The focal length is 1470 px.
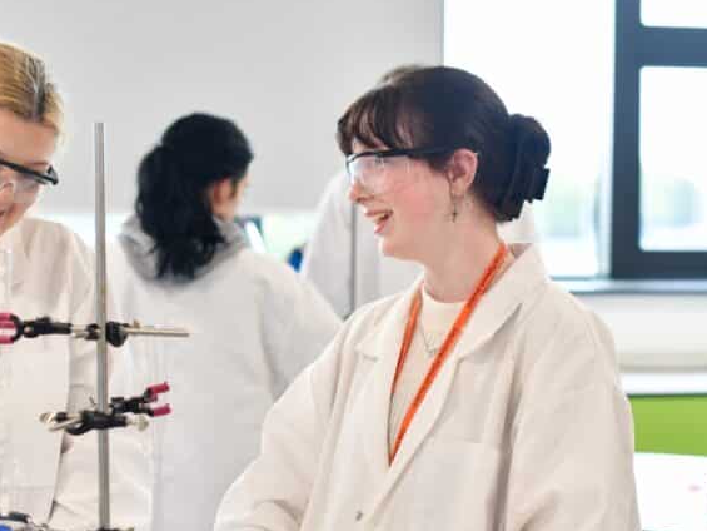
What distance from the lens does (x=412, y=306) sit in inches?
83.6

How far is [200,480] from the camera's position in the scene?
11.6 feet

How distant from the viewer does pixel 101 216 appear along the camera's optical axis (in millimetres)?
1675

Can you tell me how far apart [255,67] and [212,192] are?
5.61 ft

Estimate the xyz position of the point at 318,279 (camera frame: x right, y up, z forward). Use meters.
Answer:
(-0.11, -0.04, 4.54)

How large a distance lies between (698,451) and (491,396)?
3124mm

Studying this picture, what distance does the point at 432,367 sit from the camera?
2020 millimetres

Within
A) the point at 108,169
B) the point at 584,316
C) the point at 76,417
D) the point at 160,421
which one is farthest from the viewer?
the point at 108,169

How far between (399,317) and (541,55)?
371cm

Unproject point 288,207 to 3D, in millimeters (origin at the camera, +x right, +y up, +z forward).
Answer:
(-227, 202, 5135)

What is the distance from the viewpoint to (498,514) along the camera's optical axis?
192cm

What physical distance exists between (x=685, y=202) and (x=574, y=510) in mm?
4151

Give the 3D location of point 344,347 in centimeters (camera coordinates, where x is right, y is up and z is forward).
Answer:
(-1, -12, 213)

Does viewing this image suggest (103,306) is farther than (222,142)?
No

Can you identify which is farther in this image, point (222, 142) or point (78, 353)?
point (222, 142)

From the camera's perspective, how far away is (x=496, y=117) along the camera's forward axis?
2.05 metres

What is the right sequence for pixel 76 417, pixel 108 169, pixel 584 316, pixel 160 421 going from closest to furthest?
pixel 76 417
pixel 584 316
pixel 160 421
pixel 108 169

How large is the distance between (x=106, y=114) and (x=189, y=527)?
192 centimetres

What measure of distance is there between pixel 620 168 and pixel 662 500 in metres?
2.71

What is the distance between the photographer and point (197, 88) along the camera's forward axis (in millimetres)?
5079

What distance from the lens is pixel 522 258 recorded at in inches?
80.5

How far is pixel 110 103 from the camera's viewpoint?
5.00m

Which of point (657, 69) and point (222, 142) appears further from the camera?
point (657, 69)
